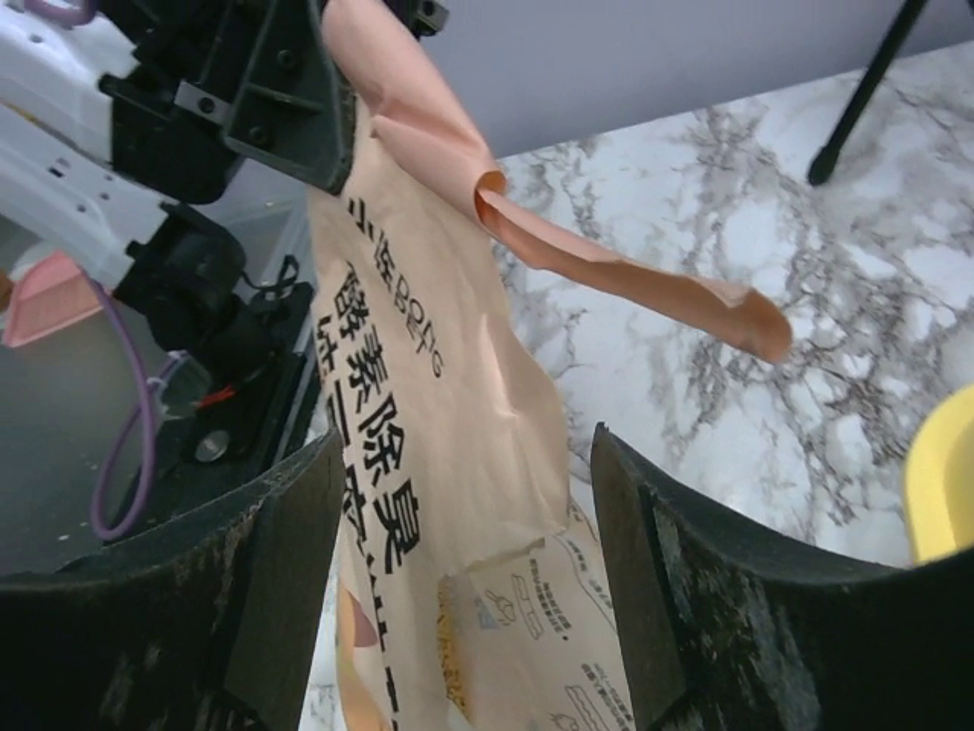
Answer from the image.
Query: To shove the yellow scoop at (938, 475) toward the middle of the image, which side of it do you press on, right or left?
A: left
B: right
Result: B
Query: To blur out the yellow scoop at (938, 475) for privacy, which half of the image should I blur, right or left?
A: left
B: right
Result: B
